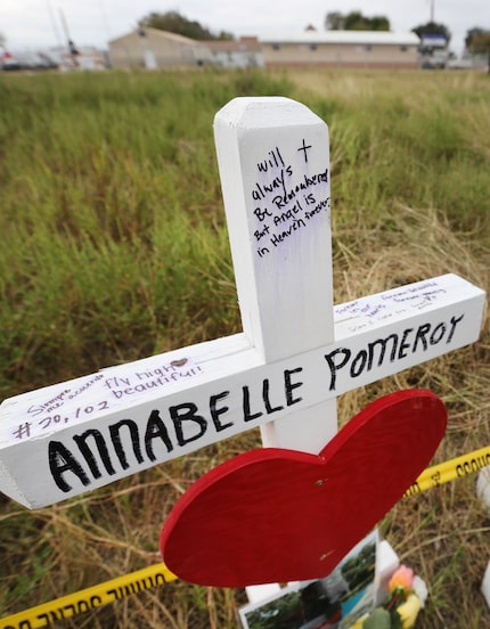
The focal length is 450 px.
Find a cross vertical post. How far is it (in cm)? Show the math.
Position in the image: (279, 242)
Endpoints: (266, 98), (303, 450)
Size in the image = sqrt((303 - 266)**2 + (450 - 98)**2) = 354 px
Physical size ~ 38.0 cm
Depth = focal length * physical size / size in the image = 450 * 38.0 / 354 = 48.3 cm
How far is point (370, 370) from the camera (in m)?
0.62
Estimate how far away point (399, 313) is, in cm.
60.4
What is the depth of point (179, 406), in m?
0.51
